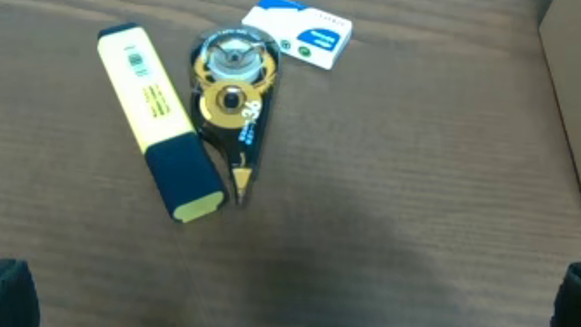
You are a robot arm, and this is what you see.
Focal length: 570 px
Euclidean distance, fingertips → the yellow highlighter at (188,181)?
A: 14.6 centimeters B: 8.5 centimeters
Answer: A: 14.6 centimeters
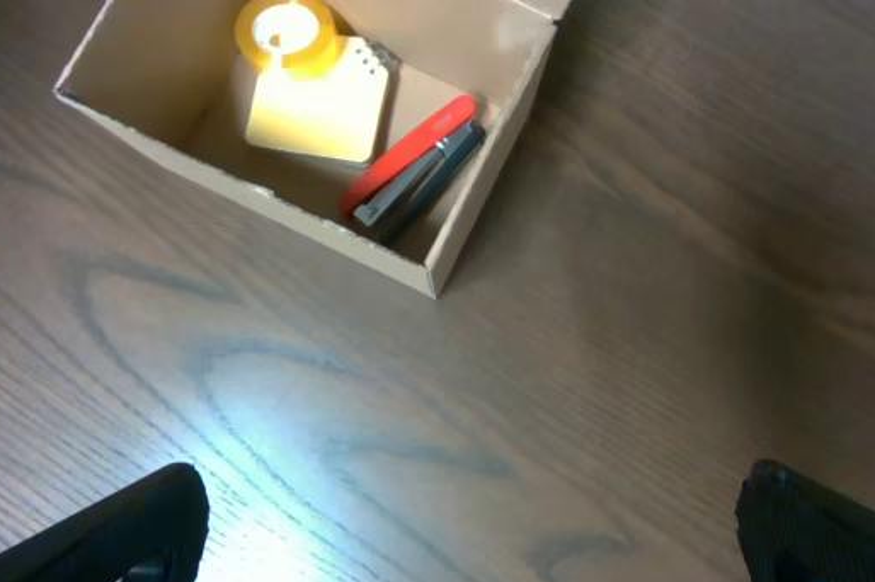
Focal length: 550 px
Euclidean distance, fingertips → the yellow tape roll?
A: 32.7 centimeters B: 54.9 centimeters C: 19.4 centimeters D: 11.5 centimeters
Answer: A: 32.7 centimeters
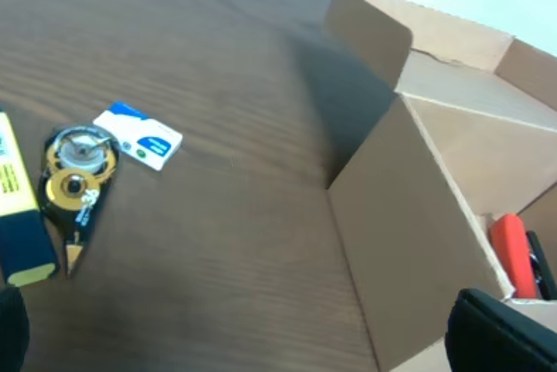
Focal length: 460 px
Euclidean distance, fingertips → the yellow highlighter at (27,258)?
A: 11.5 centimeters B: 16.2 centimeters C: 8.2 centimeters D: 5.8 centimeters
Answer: B: 16.2 centimeters
